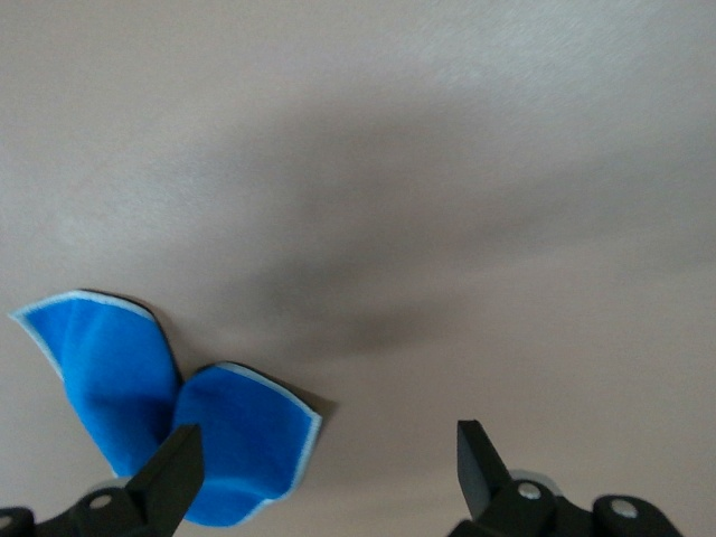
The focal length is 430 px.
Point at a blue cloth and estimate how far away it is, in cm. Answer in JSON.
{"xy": [105, 346], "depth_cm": 28.1}
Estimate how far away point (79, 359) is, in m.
0.28
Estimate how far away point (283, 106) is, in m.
0.23
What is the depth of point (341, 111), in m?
0.23
